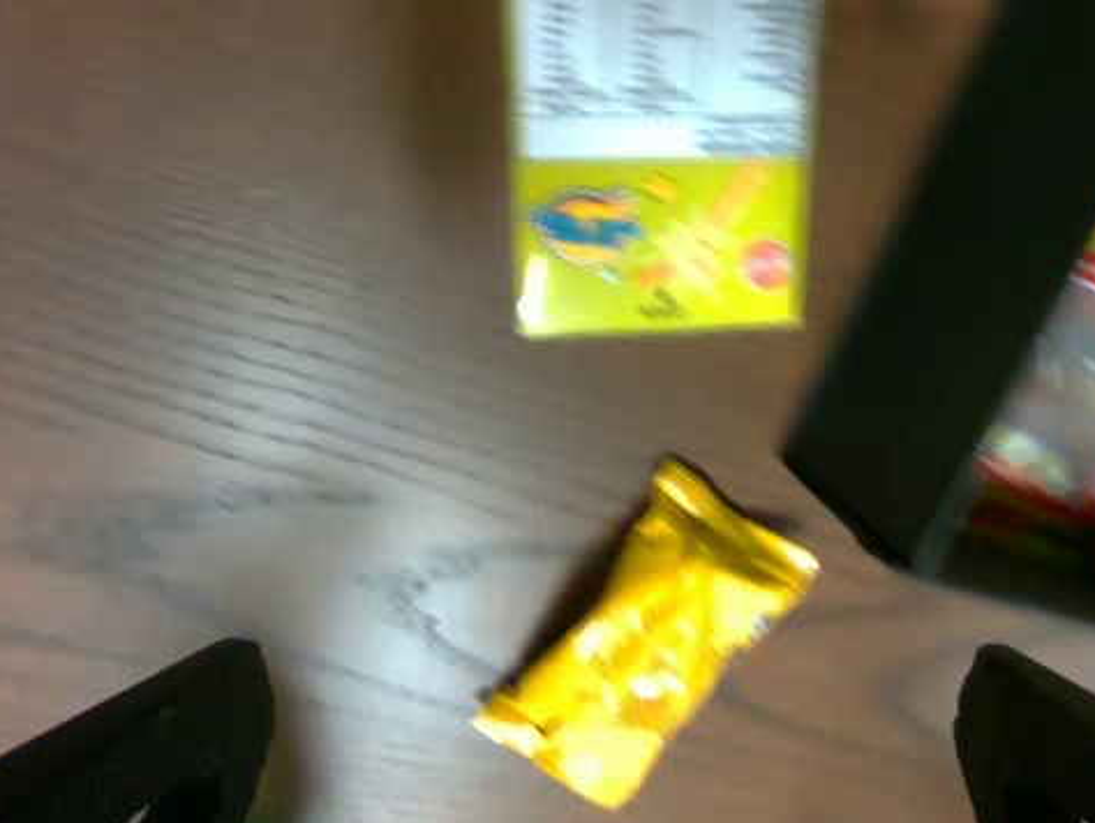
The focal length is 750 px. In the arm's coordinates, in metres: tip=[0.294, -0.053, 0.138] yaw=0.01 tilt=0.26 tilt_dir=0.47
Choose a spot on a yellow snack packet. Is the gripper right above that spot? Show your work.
Yellow snack packet: at (712, 574)
Going straight down, the gripper lands at: (497, 366)
Offset right in the image ≈ 0.065 m
Offset up in the image ≈ -0.068 m
Image right, in the arm's axes = (cos(yaw), sin(yaw)) = (cos(0.01), sin(0.01)) = (1.000, 0.010)
Image up, in the arm's axes = (-sin(yaw), cos(yaw)) = (-0.010, 1.000)
Move = offset right · image right + offset up · image up = 0.065 · (1.000, 0.010) + (-0.068) · (-0.010, 1.000) = (0.066, -0.067) m
New position = tip + move = (0.294, -0.053) + (0.066, -0.067) = (0.360, -0.120) m
Distance to move = √(0.066² + (-0.067)²) = 0.094 m
Lined up (within 0.02 m)? 0.094 ≥ 0.02, so no
